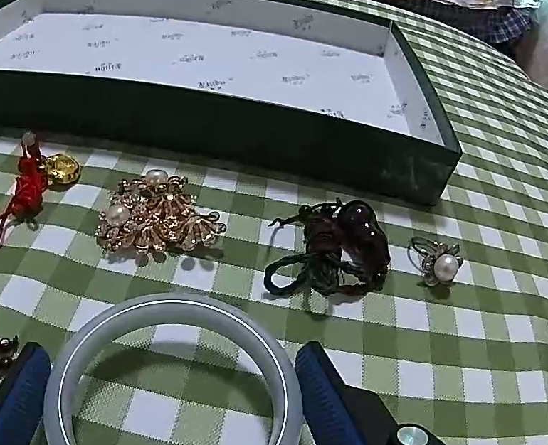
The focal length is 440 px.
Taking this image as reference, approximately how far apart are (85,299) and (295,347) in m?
0.08

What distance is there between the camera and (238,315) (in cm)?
12.5

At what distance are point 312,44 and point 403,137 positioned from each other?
200 mm

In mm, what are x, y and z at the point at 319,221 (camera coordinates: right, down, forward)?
(19, -1, 184)

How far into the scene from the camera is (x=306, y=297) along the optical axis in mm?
165

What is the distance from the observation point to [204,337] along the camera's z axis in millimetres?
142

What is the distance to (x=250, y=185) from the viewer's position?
205 millimetres

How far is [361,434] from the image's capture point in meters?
0.08

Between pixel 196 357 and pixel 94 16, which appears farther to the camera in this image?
pixel 94 16

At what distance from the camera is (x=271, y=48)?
33.3cm

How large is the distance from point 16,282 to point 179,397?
0.07 m

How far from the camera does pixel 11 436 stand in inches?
2.78

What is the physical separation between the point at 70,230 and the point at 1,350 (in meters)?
0.06

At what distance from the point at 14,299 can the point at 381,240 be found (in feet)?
0.47

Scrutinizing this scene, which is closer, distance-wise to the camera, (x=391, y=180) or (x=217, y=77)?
(x=391, y=180)

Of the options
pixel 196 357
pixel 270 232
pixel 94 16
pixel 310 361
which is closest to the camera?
pixel 310 361

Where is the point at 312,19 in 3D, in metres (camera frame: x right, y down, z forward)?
(0.041, -0.175, 0.354)

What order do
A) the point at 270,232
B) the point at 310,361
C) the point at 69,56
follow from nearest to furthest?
the point at 310,361 → the point at 270,232 → the point at 69,56

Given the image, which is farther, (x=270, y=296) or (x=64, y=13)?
(x=64, y=13)

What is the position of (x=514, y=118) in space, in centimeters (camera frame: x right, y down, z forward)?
(22.5, -9.4, 35.0)

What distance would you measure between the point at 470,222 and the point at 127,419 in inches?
7.49

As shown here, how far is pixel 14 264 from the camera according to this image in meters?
0.14

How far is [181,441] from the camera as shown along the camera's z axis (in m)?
0.12
